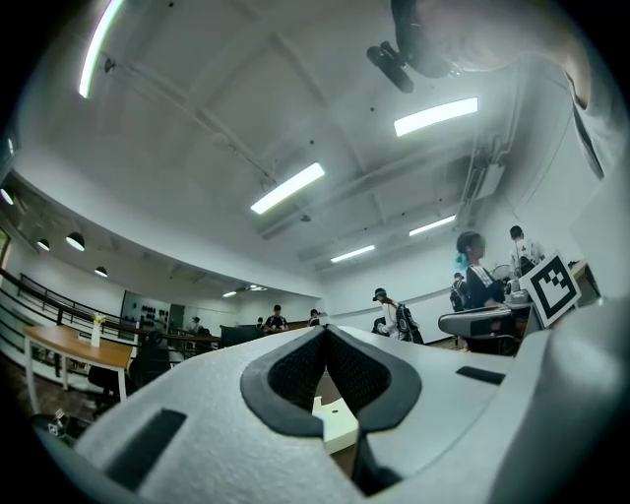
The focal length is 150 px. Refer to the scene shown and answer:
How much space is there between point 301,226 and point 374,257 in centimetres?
270.9

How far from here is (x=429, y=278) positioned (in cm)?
384.5

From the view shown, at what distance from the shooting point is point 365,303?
4.573 metres

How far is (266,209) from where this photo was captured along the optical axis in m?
2.133

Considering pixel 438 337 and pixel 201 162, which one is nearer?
pixel 201 162

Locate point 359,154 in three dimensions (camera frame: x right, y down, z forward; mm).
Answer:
(669, -1694, 2257)

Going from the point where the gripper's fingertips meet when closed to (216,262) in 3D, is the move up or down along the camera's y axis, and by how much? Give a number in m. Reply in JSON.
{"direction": "down", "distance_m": 0.143}

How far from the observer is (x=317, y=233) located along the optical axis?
4061 mm

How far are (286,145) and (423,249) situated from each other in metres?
4.626

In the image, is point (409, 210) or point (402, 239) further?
point (402, 239)

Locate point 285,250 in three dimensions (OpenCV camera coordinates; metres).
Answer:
(-1.063, -0.045, 4.445)

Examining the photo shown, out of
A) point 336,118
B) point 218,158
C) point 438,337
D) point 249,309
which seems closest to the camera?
point 336,118

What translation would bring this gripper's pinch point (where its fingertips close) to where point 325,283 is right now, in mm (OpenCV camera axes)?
(157, 1157, 5417)

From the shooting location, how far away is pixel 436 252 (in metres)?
3.933

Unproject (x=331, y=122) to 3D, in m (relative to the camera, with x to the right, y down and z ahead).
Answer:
(0.155, -1.964, 1.832)

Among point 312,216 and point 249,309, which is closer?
point 312,216

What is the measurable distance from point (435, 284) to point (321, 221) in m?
3.781

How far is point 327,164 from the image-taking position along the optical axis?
245.6 cm

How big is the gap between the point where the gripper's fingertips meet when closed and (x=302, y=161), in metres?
2.806

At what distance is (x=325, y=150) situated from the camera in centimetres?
222.1

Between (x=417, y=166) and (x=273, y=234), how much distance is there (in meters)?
3.504

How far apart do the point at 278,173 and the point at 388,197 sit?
7.888 ft

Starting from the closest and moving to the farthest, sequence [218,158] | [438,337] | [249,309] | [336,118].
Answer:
[336,118] → [218,158] → [438,337] → [249,309]

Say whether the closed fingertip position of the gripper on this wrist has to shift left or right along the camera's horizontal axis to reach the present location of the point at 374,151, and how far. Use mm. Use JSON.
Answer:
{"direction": "right", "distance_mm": 930}

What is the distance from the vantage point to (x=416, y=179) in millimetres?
2695

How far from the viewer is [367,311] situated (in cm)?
450.4

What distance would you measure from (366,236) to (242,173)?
3.324m
